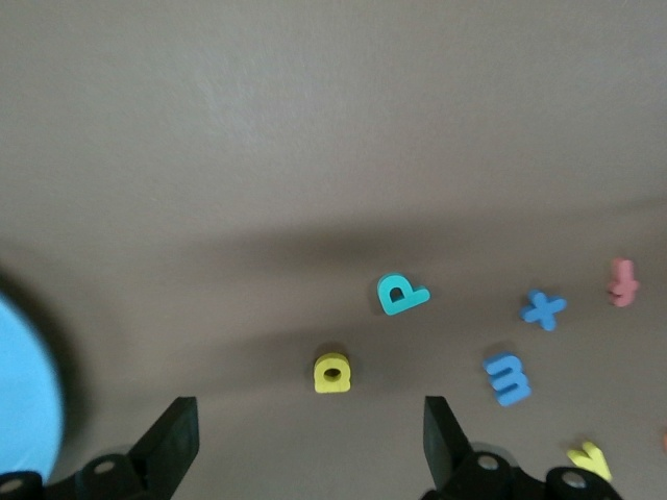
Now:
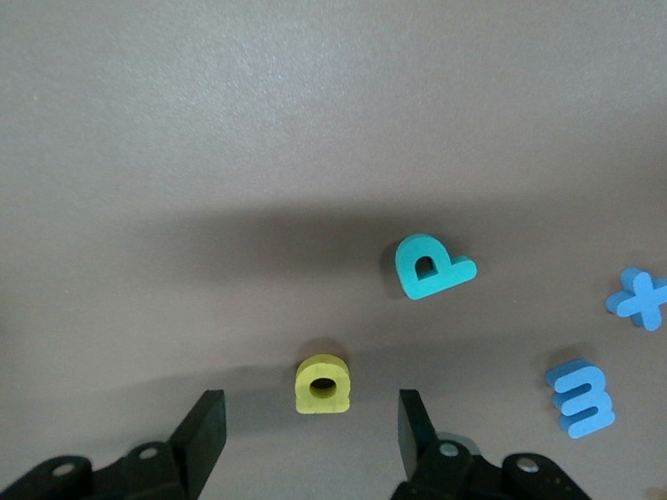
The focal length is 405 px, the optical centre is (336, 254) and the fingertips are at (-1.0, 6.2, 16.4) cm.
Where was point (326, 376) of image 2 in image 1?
[334, 367]
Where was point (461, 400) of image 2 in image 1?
[425, 382]
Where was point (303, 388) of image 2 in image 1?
[319, 375]
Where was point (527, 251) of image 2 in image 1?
[463, 280]
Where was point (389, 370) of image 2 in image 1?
[376, 362]
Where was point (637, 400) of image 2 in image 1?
[545, 378]
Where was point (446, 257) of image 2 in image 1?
[409, 288]
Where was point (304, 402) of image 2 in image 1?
[320, 384]
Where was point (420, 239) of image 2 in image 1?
[393, 276]
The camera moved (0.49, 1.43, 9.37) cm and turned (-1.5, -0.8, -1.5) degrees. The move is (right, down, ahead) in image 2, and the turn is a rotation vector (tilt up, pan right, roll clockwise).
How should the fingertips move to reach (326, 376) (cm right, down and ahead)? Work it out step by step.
In image 1: (334, 367)
Lens distortion: small, but the point shifts too little to triangulate reliably
Depth ≈ 17.3 cm
Right of the camera = (x − centre x) × depth ÷ focal length = (326 − 336) × 17.3 ÷ 405 = -0.4 cm
Down from the camera = (y − centre y) × depth ÷ focal length = (376 − 254) × 17.3 ÷ 405 = 5.2 cm
Offset = (right, down, depth) − fingertips = (-0.4, 5.2, 17.3) − (-1.0, 6.2, 16.4) = (0.6, -1.0, 0.9) cm
Between the fingers? maybe
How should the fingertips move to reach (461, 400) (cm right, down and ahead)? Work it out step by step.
In image 1: (425, 382)
Lens distortion: small
Corrected for the turn = (425, 382) rotated by (1.5, 0.8, 1.5) degrees = (427, 373)
Shift in x = 427 − 461 = -34 px
Pixels from centre = 427 − 336 = 91 px
Depth = (focal length × move right − pixels from centre × move ahead) ÷ shift = (405 × 0.49 − 91 × 9.37) ÷ (-34) = (198.45 − 852.67) ÷ (-34) = -654.22 ÷ (-34) = 19.2 cm
Right of the camera = (x − centre x) × depth ÷ focal length = (461 − 336) × 19.2 ÷ 405 = 5.9 cm
Down from the camera = (y − centre y) × depth ÷ focal length = (400 − 254) × 19.2 ÷ 405 = 6.9 cm
Offset = (right, down, depth) − fingertips = (5.9, 6.9, 19.2) − (-1.0, 6.2, 16.4) = (6.9, 0.7, 2.8) cm
Between the fingers? no
